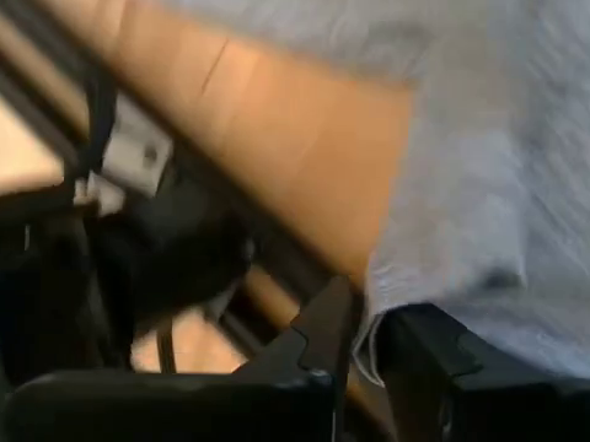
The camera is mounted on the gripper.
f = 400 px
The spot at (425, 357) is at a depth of 2.5 in.
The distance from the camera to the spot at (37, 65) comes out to 10.6 in.
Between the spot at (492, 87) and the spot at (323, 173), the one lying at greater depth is the spot at (323, 173).
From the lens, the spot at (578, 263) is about 4.6 in away.
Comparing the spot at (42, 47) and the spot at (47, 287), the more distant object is the spot at (42, 47).
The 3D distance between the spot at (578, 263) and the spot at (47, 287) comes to 6.0 in.
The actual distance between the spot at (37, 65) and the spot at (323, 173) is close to 8.6 in.
